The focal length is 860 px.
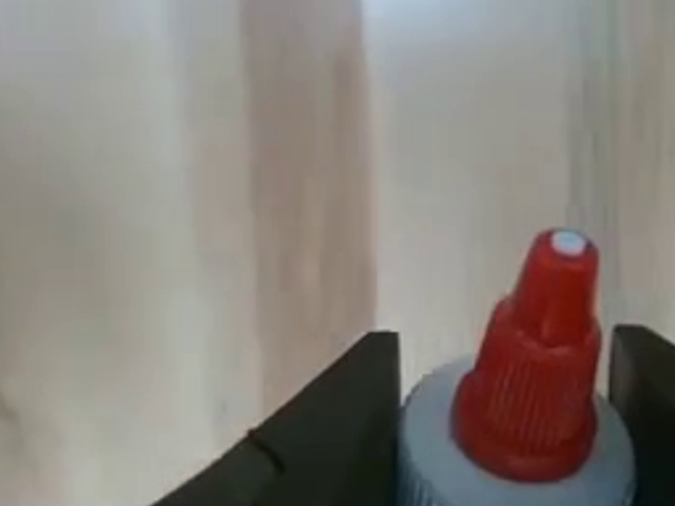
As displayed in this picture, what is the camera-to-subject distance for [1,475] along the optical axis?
0.25m

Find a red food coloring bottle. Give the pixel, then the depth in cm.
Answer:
[507, 494], 8.4 cm

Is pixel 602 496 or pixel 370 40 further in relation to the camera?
pixel 370 40

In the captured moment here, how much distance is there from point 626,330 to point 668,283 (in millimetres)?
86

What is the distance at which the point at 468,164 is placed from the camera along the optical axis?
185 millimetres

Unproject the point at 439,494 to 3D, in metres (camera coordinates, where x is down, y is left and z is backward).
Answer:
(0.024, -0.010, -0.084)

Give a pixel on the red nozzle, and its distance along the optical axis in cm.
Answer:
(544, 328), 8.0 cm

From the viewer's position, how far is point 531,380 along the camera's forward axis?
0.08m

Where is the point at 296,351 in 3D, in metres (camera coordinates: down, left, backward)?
(0.024, 0.009, -0.210)

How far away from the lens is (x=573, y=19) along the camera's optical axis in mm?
169

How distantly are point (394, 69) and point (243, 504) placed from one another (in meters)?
0.13

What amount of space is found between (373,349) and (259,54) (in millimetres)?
106

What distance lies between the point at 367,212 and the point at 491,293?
34 mm

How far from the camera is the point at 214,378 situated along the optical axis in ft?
0.72

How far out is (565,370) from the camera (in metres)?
0.08

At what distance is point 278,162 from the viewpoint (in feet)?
0.64

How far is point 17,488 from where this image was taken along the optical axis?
24.7 cm

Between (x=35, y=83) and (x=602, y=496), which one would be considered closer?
(x=602, y=496)

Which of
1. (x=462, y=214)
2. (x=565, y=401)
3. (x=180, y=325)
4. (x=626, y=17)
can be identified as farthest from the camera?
(x=180, y=325)
